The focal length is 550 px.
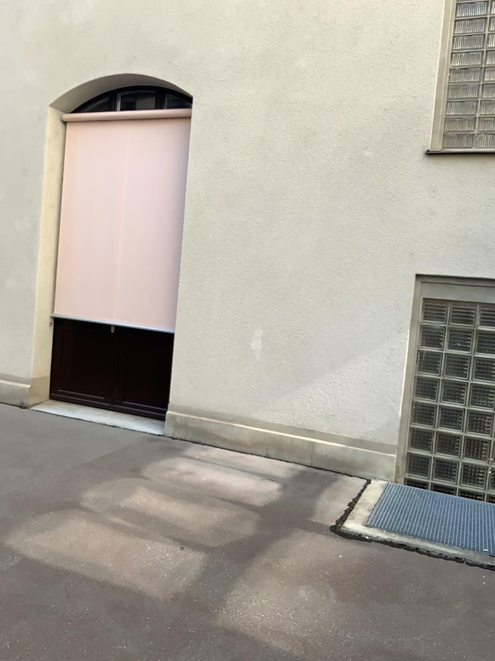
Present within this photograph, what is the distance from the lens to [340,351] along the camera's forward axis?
4598 millimetres

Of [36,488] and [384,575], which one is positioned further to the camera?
[36,488]

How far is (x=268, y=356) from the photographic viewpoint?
4836 millimetres

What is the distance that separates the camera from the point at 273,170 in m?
4.78

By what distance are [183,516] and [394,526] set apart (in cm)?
133

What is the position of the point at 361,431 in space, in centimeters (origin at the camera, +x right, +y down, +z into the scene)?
(92, 84, 454)

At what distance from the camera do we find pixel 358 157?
451 centimetres

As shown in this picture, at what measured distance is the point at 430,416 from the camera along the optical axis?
4434 mm

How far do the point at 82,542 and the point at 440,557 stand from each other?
200cm

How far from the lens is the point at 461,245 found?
4.23 meters

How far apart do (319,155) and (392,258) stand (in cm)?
106

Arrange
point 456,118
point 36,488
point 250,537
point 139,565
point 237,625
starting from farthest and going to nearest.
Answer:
point 456,118 > point 36,488 > point 250,537 > point 139,565 > point 237,625

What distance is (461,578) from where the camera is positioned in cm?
293

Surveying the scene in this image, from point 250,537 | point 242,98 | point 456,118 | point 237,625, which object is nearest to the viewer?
point 237,625

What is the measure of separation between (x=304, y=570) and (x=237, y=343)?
93.9 inches

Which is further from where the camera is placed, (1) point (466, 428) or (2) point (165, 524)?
(1) point (466, 428)

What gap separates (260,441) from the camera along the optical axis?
4855 millimetres

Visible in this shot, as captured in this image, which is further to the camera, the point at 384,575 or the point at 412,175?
the point at 412,175

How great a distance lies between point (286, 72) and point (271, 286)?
5.98ft

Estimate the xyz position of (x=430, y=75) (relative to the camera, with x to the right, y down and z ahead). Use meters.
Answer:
(1.41, -1.96, 4.29)

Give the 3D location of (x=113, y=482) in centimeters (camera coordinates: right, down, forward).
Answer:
(-94, 108, 387)

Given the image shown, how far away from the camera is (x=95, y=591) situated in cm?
254

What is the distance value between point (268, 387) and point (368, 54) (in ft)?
9.37
